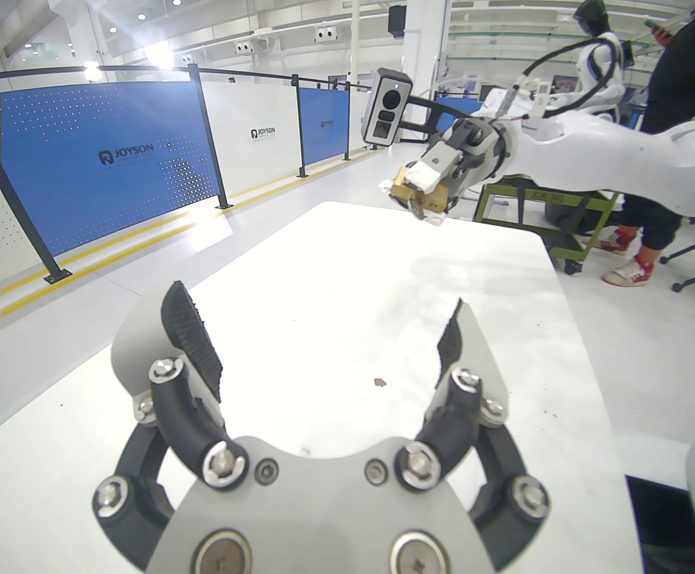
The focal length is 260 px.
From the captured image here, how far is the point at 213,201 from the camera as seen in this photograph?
8.307 ft

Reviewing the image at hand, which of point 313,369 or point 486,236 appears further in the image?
point 486,236

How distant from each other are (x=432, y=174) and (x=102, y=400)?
398 mm

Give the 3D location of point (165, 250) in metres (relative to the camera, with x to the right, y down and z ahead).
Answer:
(-1.179, -0.282, 1.850)

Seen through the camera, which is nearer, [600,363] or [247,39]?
[600,363]

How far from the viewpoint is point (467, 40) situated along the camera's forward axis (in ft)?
13.76

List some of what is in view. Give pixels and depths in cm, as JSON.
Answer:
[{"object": "brass lock", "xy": [416, 195], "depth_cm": 19.9}]

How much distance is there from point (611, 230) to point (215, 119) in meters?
3.40

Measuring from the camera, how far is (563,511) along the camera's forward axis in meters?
0.19

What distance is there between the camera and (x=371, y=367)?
0.31 m

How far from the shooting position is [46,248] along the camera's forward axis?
1436 millimetres

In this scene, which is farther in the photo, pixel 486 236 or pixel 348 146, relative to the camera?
pixel 348 146

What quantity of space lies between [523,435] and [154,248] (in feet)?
7.35

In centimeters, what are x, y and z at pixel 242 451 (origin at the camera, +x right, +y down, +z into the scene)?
(-2.0, 3.8, 6.0)

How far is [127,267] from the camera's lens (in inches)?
65.66

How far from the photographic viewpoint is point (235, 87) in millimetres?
2273

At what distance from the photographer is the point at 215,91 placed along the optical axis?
2122 mm

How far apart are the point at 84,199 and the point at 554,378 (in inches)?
91.90
